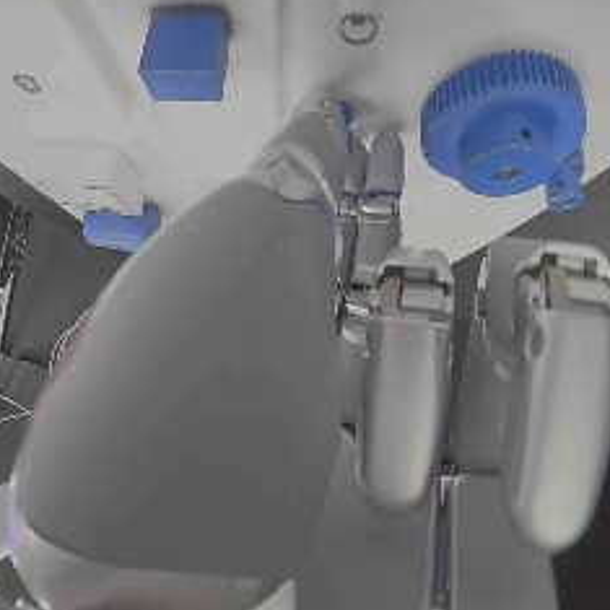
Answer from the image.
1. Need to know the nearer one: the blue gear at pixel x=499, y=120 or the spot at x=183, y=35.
the spot at x=183, y=35
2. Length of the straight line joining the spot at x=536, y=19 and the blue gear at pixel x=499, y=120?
1.1 inches
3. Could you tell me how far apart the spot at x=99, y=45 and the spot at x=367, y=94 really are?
3.8 inches
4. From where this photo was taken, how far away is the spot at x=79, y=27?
3.3 inches
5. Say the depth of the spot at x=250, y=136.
5.7 inches
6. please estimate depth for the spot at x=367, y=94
4.6 inches
